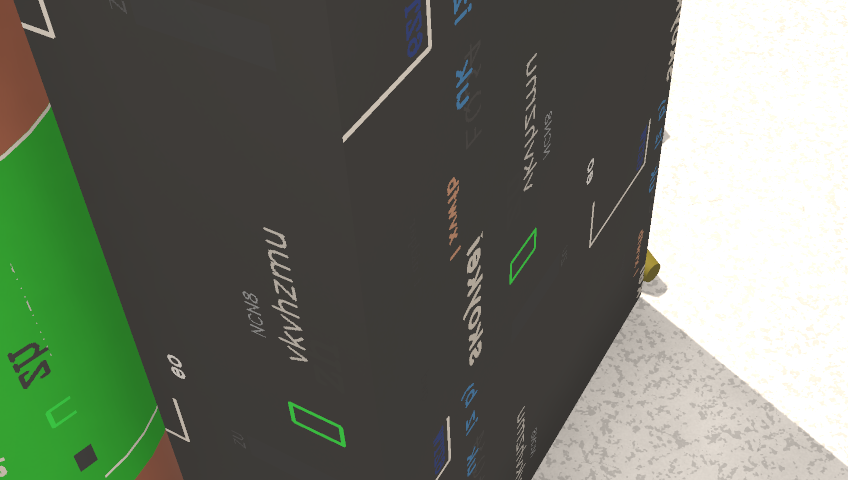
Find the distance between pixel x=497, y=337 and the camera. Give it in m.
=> 0.263
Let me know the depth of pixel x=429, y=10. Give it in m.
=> 0.175
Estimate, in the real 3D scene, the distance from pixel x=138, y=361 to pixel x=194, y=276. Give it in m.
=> 0.084
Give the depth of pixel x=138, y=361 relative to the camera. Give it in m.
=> 0.289
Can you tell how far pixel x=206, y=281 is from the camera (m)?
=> 0.214
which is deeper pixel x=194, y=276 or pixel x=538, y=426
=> pixel x=538, y=426
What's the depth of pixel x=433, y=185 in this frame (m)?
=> 0.200
